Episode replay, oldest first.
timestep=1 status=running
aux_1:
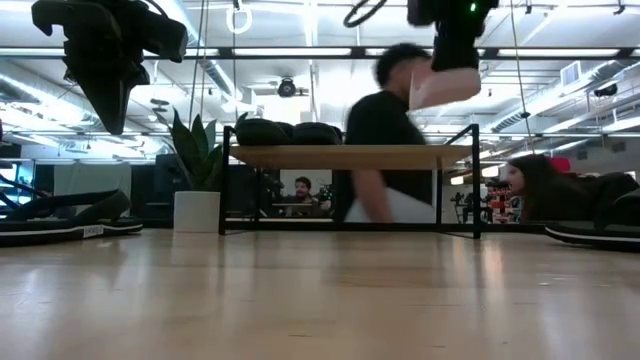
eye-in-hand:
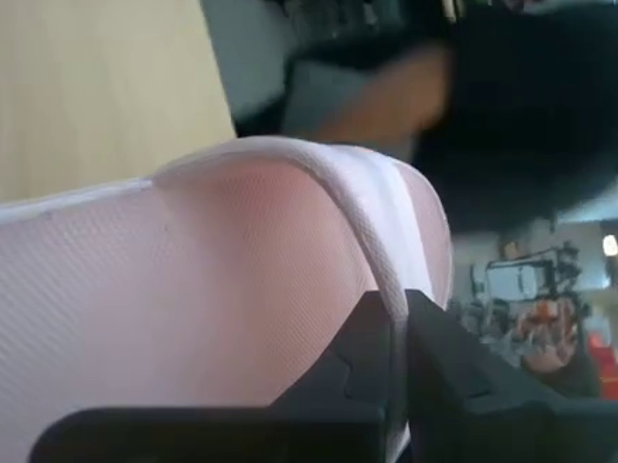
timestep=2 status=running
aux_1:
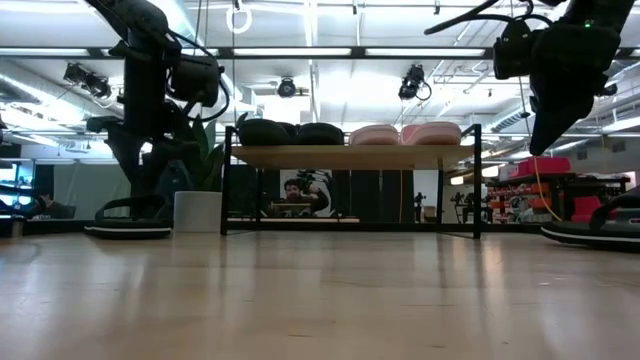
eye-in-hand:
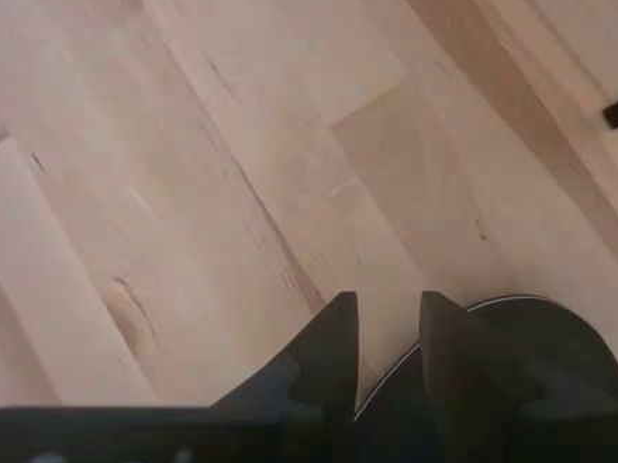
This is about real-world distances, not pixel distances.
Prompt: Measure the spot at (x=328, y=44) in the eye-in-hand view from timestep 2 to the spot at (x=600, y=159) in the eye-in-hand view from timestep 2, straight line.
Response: Approximately 0.141 m.

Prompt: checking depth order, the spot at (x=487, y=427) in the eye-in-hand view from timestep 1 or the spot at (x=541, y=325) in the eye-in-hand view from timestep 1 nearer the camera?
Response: Looks like the spot at (x=487, y=427) in the eye-in-hand view from timestep 1.

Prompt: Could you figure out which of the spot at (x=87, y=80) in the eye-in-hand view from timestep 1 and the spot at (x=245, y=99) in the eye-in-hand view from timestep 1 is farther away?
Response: The spot at (x=245, y=99) in the eye-in-hand view from timestep 1 is the more distant one.

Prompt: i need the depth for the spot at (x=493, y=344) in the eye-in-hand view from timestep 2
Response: 0.076 m.

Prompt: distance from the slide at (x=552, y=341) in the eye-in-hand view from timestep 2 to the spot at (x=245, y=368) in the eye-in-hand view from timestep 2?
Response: Around 0.138 m.

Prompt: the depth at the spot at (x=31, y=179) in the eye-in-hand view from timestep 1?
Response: 0.343 m from the camera.

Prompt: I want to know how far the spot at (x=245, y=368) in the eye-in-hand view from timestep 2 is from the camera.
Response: 0.220 m, roughly.

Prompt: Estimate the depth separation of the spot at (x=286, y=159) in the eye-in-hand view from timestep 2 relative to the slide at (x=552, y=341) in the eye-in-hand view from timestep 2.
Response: By about 0.043 m.

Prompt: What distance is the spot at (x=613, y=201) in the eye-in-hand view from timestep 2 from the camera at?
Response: That's 0.200 m.

